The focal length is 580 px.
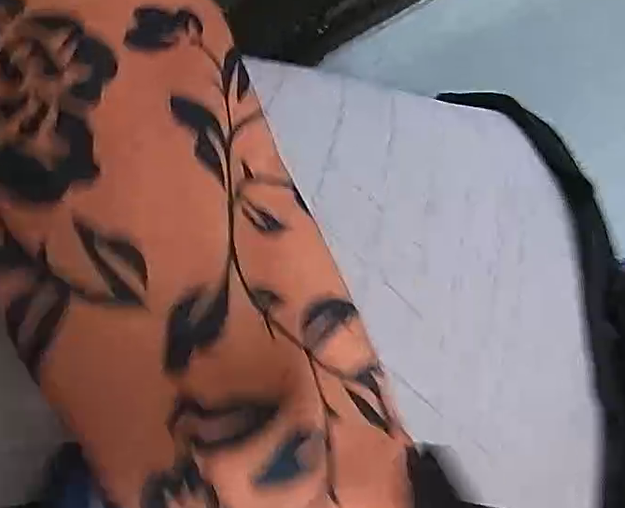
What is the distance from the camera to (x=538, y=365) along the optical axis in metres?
0.32

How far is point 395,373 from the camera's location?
0.670 feet

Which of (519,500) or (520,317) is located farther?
(520,317)

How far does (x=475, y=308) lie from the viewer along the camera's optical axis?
0.27m

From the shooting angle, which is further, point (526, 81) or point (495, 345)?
point (526, 81)

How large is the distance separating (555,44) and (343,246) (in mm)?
716

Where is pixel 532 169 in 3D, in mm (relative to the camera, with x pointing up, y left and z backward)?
(65, -166, -407)

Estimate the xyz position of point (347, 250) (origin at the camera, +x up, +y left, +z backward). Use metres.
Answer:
(0.001, -0.012, -0.202)

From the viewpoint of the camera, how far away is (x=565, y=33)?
734 millimetres

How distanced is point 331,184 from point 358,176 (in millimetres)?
20

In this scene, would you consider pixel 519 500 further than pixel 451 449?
Yes

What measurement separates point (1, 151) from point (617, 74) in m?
0.81

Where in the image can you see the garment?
[155,222]

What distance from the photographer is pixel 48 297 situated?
0.09 meters

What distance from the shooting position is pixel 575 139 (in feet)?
2.46

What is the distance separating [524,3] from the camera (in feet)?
2.51

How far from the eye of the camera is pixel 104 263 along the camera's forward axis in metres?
0.10

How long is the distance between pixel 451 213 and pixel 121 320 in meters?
0.21
